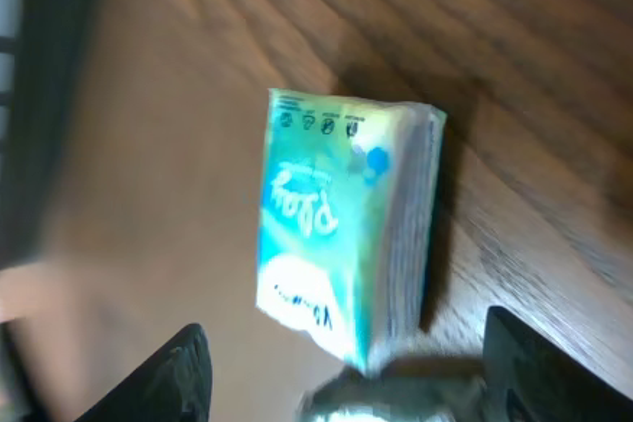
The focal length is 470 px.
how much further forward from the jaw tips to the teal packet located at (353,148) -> Roughly 4.2 cm ahead of the tips.
